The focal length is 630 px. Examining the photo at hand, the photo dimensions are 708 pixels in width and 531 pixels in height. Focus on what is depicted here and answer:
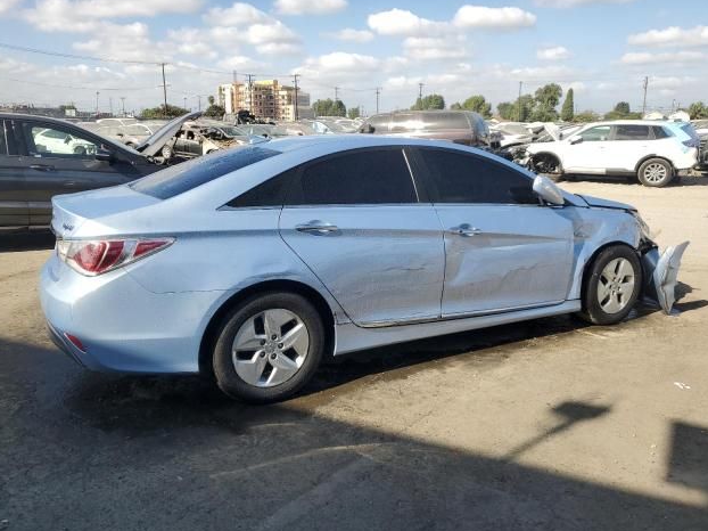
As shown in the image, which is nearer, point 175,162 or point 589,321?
point 589,321

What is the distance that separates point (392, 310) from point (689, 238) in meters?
6.91

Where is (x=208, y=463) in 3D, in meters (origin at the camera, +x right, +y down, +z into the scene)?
(-0.71, 0.96, 3.10)

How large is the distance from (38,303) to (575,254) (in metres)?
4.56

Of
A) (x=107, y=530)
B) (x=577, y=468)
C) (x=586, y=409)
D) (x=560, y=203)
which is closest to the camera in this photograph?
(x=107, y=530)

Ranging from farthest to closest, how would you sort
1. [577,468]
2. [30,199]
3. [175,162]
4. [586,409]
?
[175,162] > [30,199] > [586,409] > [577,468]

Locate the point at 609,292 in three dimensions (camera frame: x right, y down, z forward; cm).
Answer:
(204, 21, 506)

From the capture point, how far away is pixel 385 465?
3.08 m

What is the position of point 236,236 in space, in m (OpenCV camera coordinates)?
(-0.65, -0.16, 3.52)

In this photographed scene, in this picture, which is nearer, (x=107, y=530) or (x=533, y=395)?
(x=107, y=530)

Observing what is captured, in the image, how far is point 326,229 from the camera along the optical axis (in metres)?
3.75

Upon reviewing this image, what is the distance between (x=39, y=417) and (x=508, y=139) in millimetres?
21182

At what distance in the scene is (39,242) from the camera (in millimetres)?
8491

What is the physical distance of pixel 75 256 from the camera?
3.40 m

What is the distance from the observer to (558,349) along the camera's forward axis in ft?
15.4

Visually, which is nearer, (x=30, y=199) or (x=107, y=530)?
(x=107, y=530)

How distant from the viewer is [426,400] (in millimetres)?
3822

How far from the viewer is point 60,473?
2.98 m

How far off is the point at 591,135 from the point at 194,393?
15.2 meters

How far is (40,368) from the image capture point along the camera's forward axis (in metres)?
4.22

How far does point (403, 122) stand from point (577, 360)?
13.0 meters

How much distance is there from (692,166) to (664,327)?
1248 centimetres

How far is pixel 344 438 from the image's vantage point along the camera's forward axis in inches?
132
